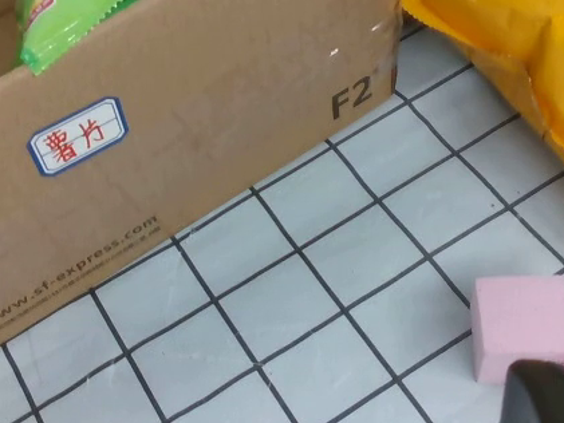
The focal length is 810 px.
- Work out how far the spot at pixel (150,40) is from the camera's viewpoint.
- I'd estimate 30.0cm.
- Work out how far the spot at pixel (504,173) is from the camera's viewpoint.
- I'd estimate 42.2cm.
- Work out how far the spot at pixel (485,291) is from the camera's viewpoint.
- I'd estimate 35.1cm.
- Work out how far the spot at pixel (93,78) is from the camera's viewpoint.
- I'd estimate 29.5cm.
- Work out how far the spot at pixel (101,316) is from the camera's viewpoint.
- I'd estimate 39.9cm.
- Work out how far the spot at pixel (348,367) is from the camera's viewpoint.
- I'd estimate 37.4cm.
